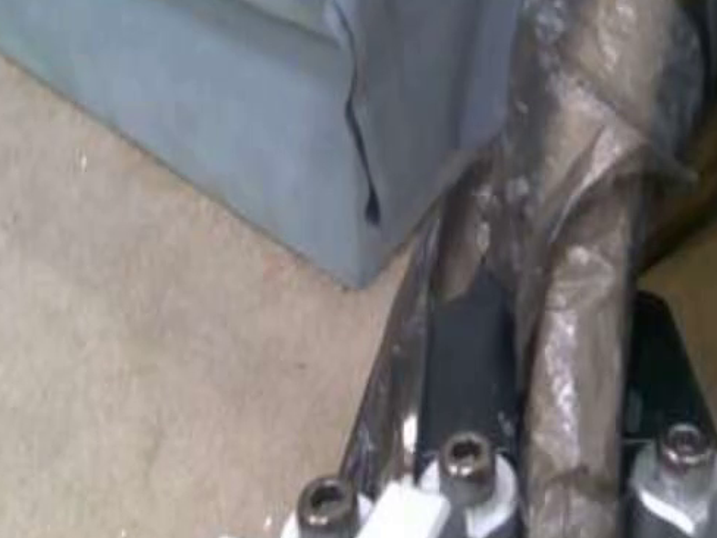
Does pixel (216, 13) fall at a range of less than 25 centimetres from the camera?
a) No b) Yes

a

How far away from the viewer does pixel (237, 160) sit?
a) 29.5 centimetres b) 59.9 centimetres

b

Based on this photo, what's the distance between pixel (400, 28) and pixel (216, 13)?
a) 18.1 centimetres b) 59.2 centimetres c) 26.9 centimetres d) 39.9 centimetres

a

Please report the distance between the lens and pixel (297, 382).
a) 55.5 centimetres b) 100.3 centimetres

a

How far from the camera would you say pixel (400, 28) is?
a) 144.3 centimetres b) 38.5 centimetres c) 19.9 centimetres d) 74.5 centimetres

b

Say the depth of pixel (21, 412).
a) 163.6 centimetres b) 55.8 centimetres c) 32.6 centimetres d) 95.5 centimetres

b

